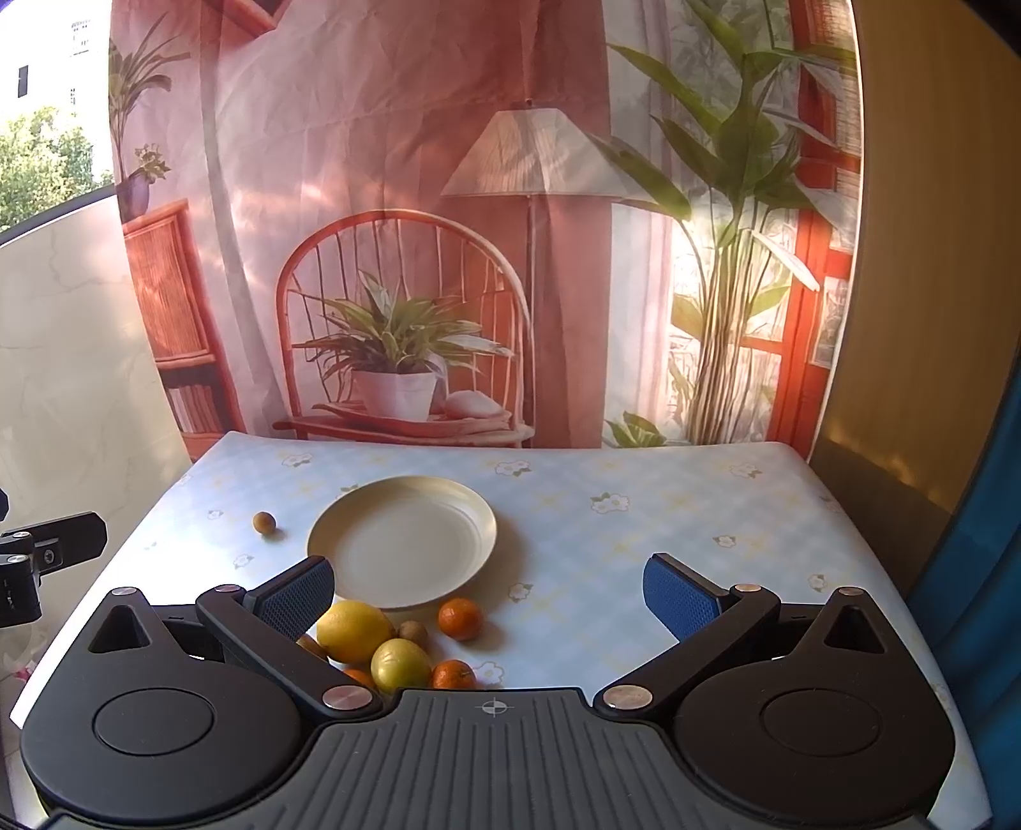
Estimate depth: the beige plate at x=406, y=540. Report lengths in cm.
49.9 cm
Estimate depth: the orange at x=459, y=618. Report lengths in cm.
38.0 cm
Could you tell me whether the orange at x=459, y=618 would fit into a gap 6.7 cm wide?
Yep
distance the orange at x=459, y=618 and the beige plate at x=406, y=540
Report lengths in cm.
14.1 cm
